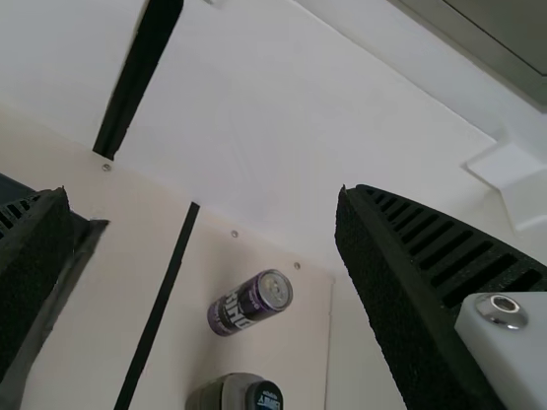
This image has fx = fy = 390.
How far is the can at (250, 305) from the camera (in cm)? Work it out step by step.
Actual size: about 5.3 cm
Edges: (238, 286), (259, 320)
Size in the image = sqrt((259 - 238)^2 + (320 - 286)^2) = 40 px
Depth = focal length * actual size / size in the image = 390 * 5.3 / 40 = 51.7 cm
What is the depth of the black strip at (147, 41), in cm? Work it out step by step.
Actual size: about 3.7 cm
Edges: (135, 36), (163, 49)
Size in the image = sqrt((163 - 135)^2 + (49 - 36)^2) = 31 px
Depth = focal length * actual size / size in the image = 390 * 3.7 / 31 = 46.5 cm
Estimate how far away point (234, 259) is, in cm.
68.5
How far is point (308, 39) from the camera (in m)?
0.446
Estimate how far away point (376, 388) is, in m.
0.549
